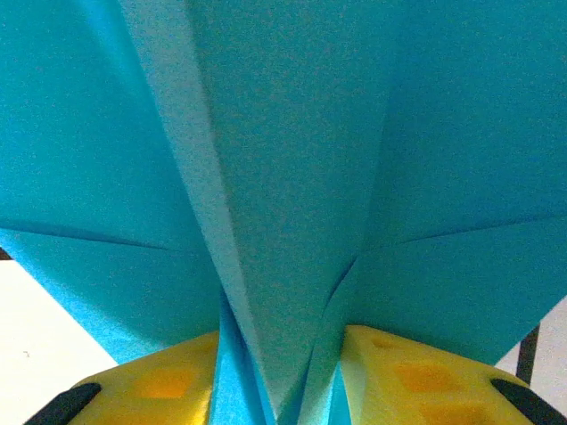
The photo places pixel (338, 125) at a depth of 6 cm.
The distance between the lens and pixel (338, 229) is 7 cm.
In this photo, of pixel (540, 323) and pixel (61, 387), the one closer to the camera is pixel (540, 323).
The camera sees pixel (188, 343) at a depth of 8 cm.
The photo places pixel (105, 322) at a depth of 8 cm.
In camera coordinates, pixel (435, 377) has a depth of 7 cm.
